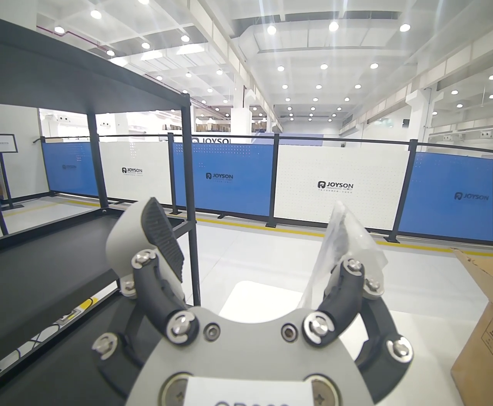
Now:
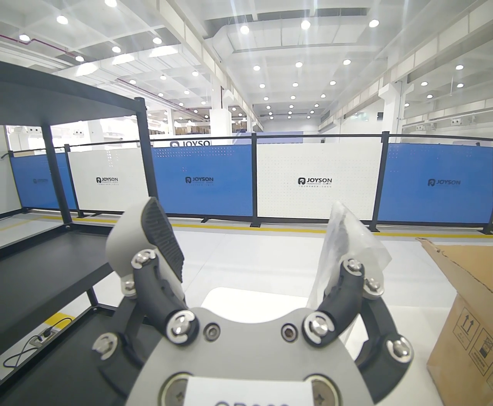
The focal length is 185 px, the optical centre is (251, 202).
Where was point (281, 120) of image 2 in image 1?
[302, 122]
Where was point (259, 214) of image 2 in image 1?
[275, 215]
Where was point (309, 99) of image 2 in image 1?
[332, 101]
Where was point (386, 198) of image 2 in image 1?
[408, 208]
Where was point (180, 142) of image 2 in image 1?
[200, 138]
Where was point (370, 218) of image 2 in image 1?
[391, 228]
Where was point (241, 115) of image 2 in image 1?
[262, 115]
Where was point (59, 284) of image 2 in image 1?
[105, 263]
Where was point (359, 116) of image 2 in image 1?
[383, 122]
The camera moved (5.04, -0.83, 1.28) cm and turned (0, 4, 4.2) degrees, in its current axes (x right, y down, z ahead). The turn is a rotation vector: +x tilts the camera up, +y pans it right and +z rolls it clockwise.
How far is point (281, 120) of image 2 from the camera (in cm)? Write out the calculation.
Same point in image 1: (302, 122)
Lens distortion: small
With the camera's turn undone = (302, 122) rotated by (0, -4, -4.2) degrees = (282, 120)
Parallax in x = 282 - 281 = 1 px, too small to triangulate
Estimated depth ≈ 697.1 cm
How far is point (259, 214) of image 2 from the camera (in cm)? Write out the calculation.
Same point in image 1: (275, 215)
Lens distortion: small
With the camera's turn undone = (275, 215) rotated by (0, -4, -4.2) degrees = (263, 214)
Parallax in x = 263 - 259 = 4 px, too small to triangulate
Estimated depth ≈ 244.1 cm
